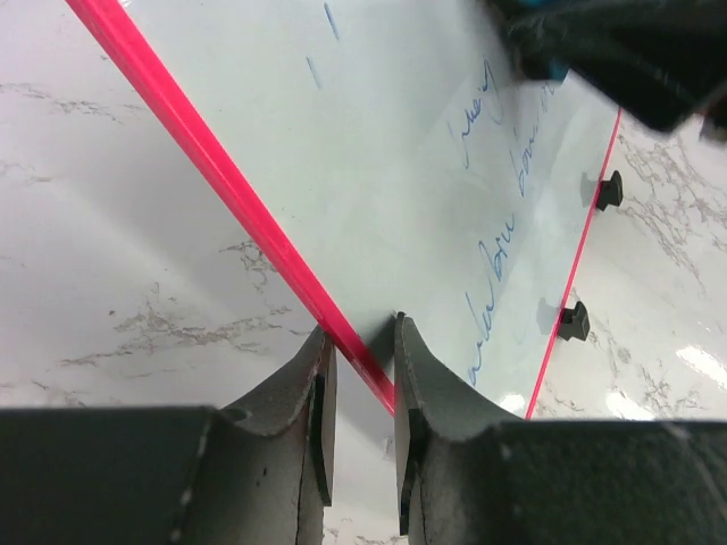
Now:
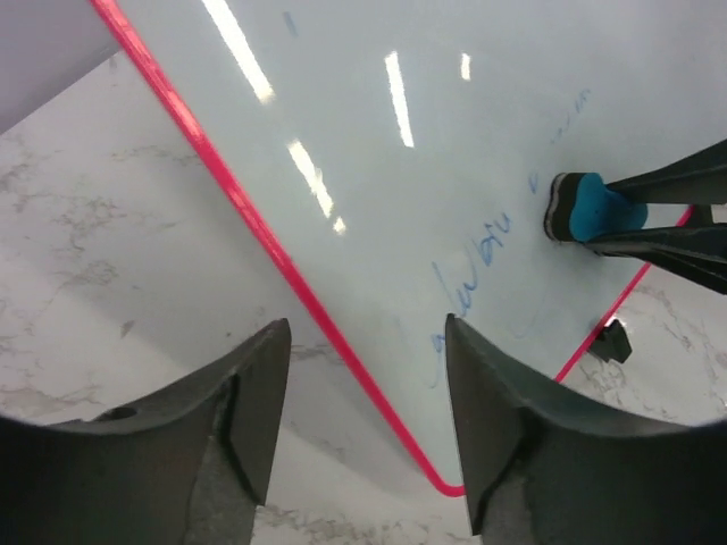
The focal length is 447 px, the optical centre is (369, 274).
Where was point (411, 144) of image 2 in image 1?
moved
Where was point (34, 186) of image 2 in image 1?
out of view
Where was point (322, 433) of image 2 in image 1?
hidden
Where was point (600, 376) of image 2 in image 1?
hidden
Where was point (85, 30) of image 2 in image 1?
out of view
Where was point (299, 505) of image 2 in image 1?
hidden
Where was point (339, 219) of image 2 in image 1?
moved
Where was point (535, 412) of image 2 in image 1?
on the gripper
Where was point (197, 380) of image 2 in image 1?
on the gripper
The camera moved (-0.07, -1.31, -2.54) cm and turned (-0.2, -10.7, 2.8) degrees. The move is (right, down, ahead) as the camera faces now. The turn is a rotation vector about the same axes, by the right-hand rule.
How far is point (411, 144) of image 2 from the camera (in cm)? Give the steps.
Same point in image 1: it moved, so can't triangulate
Depth ≈ 19.9 cm
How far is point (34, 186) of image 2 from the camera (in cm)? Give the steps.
Same point in image 1: out of view, so can't triangulate
Depth ≈ 30.8 cm
